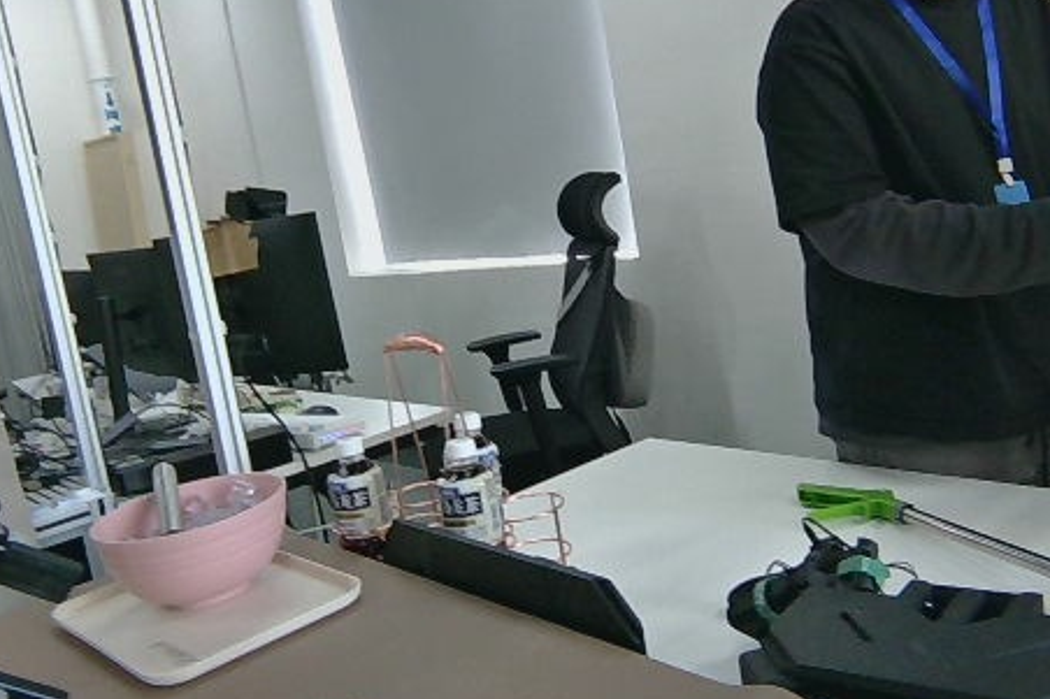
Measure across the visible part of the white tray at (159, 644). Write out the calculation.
True size: about 21.8 cm
Edge pixels: (90, 643), (359, 592)
Size in pixels = sqrt((359 - 90)^2 + (643 - 592)^2) = 274 px
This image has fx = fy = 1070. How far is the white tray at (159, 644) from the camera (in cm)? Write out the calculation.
Distance = focal length * true size / size in pixels = 1070 * 21.8 / 274 = 85.1 cm
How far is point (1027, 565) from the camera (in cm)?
98.1
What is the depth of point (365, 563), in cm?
94.3
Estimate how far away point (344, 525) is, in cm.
98.4
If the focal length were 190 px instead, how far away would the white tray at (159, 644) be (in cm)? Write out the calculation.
Distance = focal length * true size / size in pixels = 190 * 21.8 / 274 = 15.1 cm
